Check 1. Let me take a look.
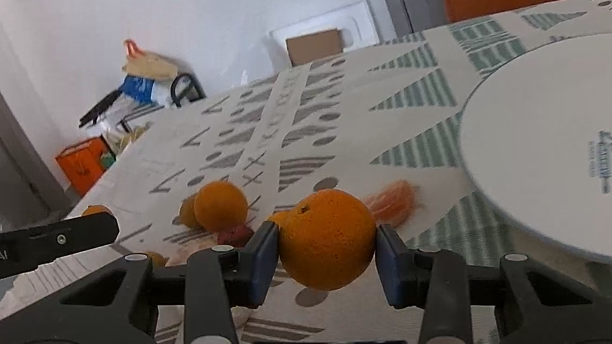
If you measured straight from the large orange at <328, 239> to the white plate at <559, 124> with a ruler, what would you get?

0.189 metres

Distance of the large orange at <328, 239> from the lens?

0.117 metres

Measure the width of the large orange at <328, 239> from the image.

0.033 metres

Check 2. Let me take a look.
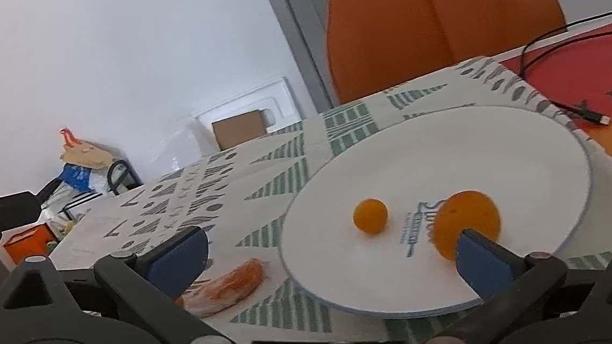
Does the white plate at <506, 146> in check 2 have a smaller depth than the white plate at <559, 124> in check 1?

nope

